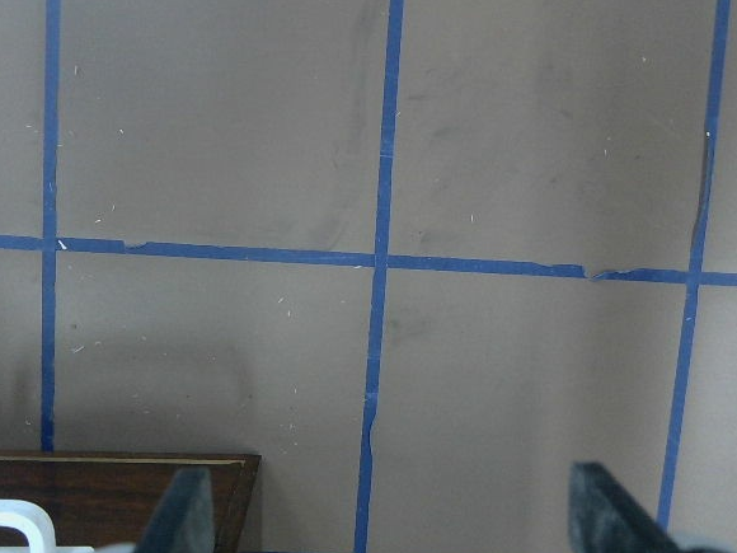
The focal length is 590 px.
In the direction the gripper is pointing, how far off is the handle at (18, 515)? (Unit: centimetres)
10.4
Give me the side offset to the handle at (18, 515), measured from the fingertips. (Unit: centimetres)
left: 16.3
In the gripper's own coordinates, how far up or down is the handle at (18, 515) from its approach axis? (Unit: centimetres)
down: 7.1
